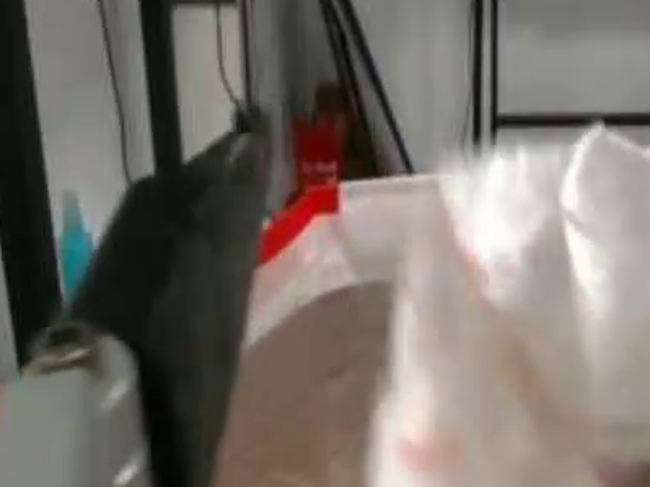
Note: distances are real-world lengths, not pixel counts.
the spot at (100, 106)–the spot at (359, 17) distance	1.7 m
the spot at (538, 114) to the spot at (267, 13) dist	1.2 m
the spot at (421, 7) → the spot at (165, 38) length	1.6 m
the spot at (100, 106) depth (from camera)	1.2 m
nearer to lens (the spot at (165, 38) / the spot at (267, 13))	The spot at (165, 38)
